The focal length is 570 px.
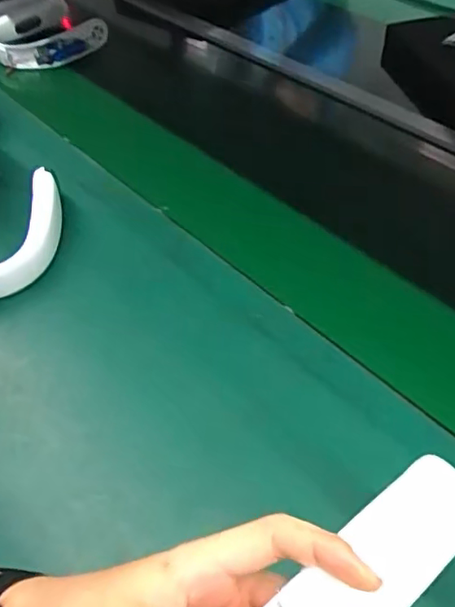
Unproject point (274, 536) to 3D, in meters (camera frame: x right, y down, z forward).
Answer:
(0.022, 0.108, 0.268)

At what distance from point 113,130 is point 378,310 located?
554mm

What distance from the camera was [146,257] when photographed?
0.719 m

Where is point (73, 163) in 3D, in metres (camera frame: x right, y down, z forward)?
(-0.224, -0.204, 0.828)

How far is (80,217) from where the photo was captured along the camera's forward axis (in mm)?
778

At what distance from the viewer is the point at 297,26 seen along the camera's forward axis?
1.420 m

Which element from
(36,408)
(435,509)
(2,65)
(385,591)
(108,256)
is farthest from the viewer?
(2,65)

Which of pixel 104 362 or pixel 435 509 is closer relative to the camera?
pixel 435 509

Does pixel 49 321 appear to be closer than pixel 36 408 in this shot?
No

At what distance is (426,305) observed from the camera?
66.7cm

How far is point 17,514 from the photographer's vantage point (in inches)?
19.68

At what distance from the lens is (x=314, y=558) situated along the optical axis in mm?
259

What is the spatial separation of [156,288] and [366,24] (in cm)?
88.3

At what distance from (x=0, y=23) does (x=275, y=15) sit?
0.657m

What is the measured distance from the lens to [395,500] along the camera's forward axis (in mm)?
292

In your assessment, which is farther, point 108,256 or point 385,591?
point 108,256

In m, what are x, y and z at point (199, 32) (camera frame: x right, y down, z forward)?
(-0.058, -0.569, 1.185)

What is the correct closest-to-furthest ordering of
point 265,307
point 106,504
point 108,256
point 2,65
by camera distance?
1. point 106,504
2. point 265,307
3. point 108,256
4. point 2,65

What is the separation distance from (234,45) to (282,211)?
20.87 inches

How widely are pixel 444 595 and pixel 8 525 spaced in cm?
35.9

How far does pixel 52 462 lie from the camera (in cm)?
53.4

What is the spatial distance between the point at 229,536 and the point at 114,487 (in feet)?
0.880

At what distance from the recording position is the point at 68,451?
1.780 feet
